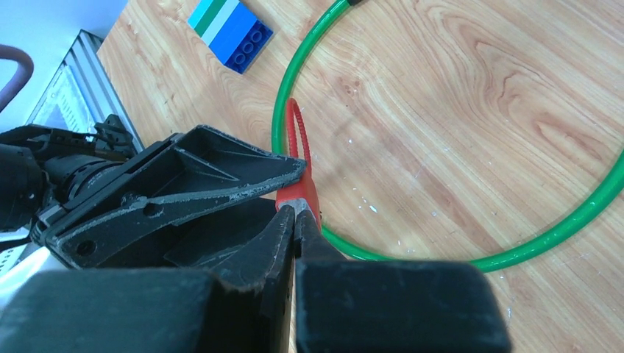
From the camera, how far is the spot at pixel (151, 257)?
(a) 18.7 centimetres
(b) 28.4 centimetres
a
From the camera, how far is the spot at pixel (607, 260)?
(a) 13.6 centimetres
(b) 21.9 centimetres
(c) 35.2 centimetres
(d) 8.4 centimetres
b
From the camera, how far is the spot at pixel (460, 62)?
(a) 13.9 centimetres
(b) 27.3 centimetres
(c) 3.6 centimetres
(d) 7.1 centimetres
b
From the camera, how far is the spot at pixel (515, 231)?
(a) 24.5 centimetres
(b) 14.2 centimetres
a
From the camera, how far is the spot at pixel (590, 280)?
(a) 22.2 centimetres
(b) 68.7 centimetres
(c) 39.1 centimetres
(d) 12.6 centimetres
a
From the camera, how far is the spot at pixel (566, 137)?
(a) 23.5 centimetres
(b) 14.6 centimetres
a
